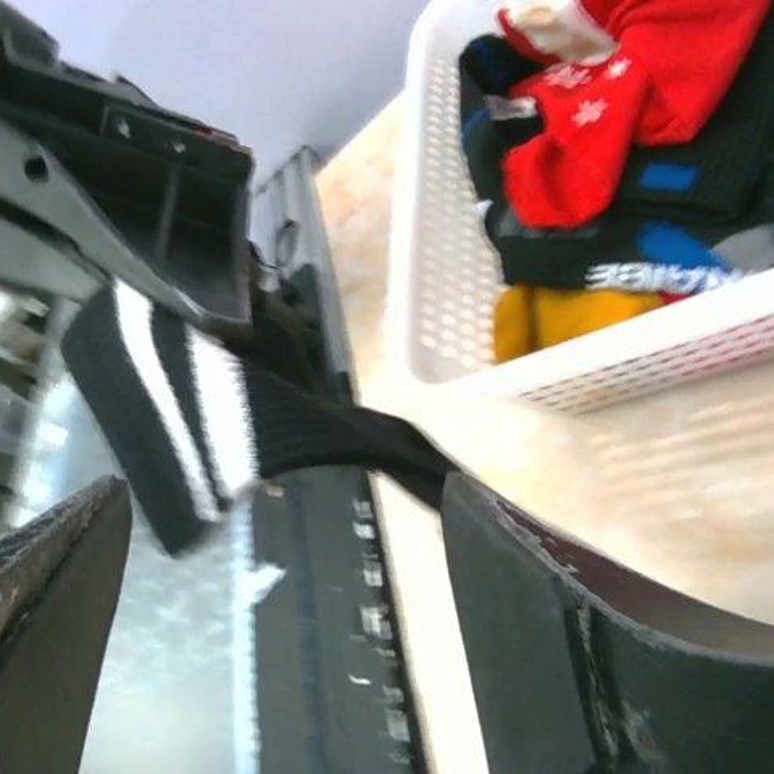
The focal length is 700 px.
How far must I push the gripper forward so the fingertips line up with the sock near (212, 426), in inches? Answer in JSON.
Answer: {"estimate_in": 0.7}
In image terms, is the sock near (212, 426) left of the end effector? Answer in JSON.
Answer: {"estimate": true}
